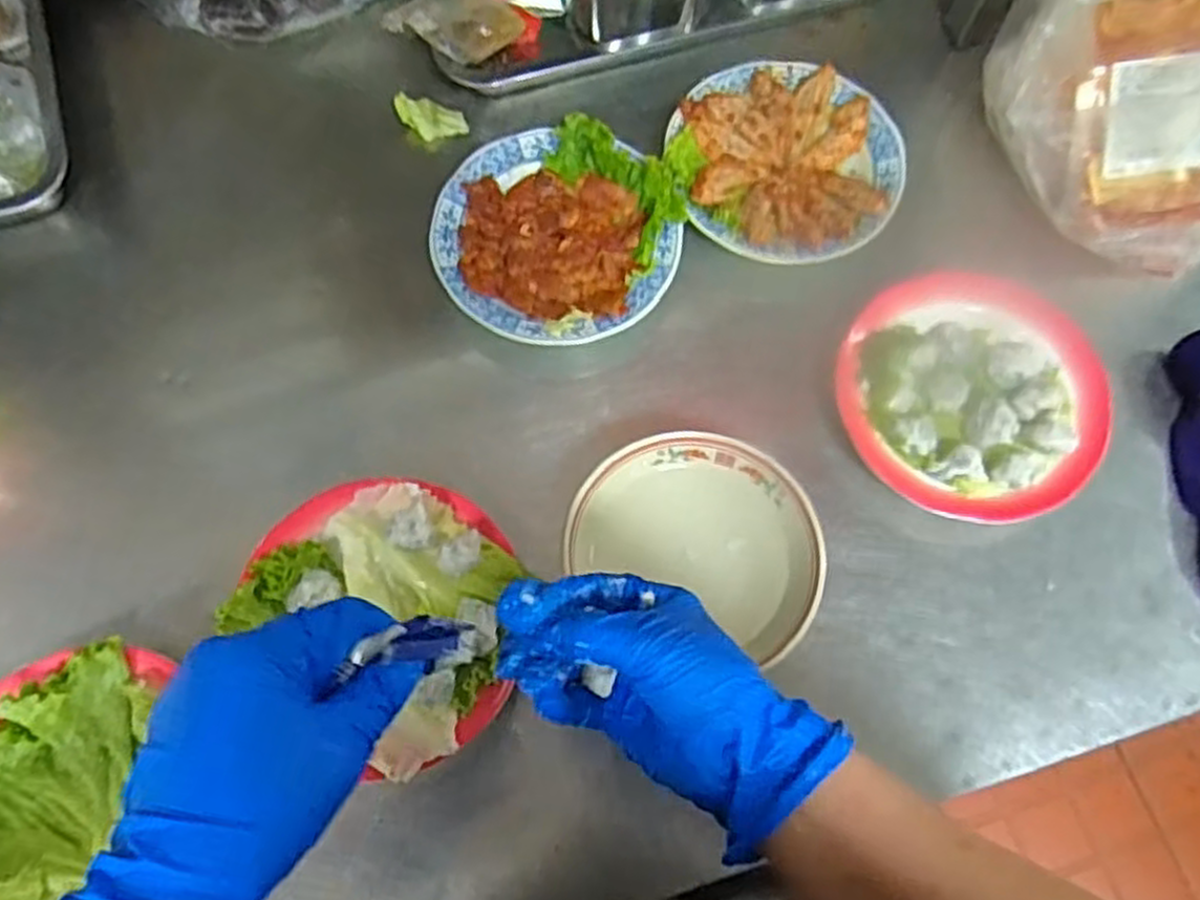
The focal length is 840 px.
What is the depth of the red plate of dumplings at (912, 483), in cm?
54.9
